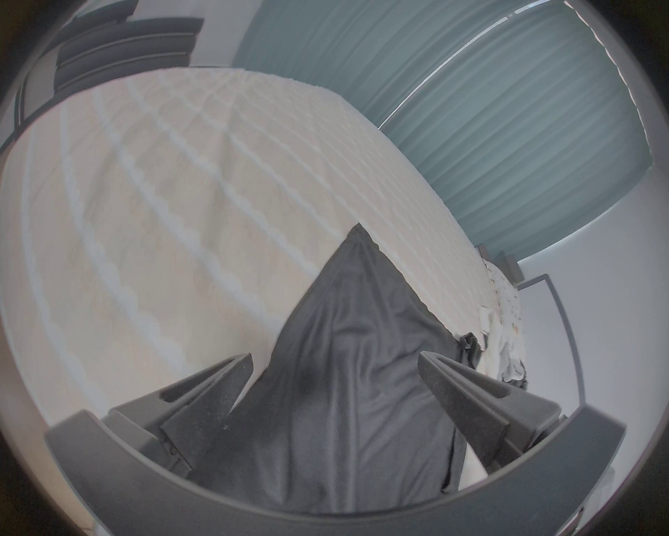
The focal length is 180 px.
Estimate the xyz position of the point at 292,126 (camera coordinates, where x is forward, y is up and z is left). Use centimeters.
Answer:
(32.8, 30.7, 9.2)

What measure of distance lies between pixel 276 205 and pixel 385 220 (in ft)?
0.79

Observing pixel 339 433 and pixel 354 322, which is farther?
pixel 354 322

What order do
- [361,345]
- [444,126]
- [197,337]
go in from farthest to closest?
[444,126] → [361,345] → [197,337]

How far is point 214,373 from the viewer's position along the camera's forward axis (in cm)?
6.5

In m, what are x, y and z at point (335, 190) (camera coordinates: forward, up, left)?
(0.307, 0.138, -0.001)

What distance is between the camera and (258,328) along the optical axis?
14.8 cm

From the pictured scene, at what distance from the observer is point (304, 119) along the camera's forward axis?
37.8cm

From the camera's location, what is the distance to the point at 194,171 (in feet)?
0.53

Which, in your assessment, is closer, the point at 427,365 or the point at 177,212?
the point at 427,365

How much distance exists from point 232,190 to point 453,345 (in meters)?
0.49

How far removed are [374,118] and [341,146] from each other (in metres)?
1.06

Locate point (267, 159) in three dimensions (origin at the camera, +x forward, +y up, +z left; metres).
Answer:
(0.240, 0.163, 0.101)

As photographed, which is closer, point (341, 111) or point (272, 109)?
point (272, 109)

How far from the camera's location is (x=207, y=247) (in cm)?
14.6

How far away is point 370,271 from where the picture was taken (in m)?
0.26

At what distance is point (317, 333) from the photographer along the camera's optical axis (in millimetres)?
177

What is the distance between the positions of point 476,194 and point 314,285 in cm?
159.5

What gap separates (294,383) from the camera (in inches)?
5.61

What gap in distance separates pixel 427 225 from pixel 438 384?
0.58 meters

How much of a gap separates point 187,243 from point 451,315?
1.689ft

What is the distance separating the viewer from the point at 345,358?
18.3cm

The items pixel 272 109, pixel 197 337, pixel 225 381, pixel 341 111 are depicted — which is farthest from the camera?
pixel 341 111
